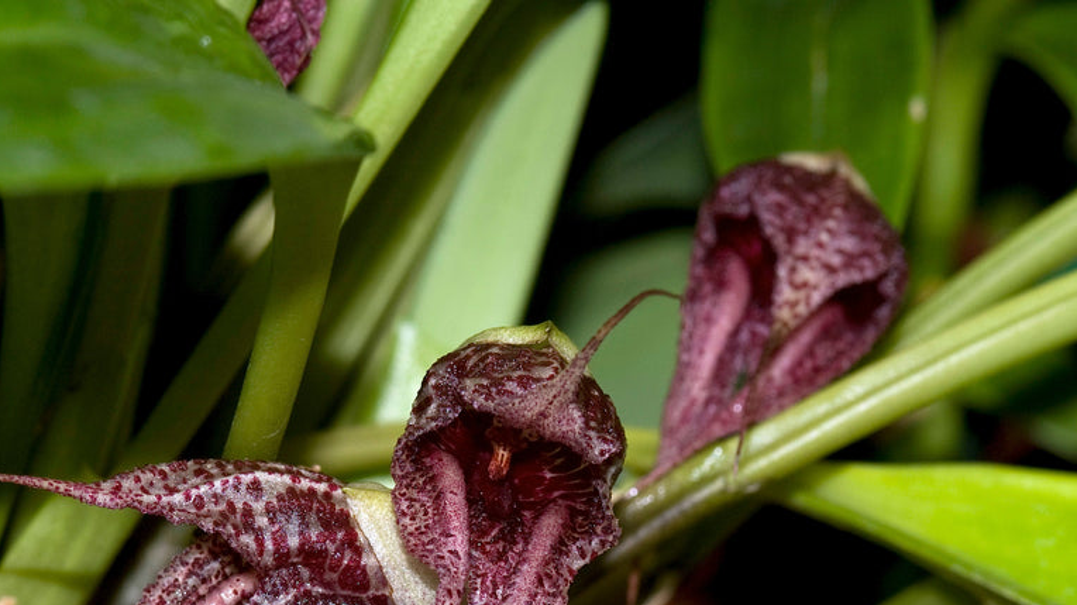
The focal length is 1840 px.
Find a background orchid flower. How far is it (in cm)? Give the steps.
Pixel: (777, 296)
Endpoints: (661, 471), (850, 167)
Size in the image = √((850 - 661)² + (471 - 167)²) = 358 px
Real size ≈ 2.2 cm
Depth = focal length × real size / size in the image = 1840 × 2.2 / 358 = 11.3 cm
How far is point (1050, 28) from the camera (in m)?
0.154
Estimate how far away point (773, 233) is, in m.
0.113
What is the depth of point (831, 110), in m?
0.137
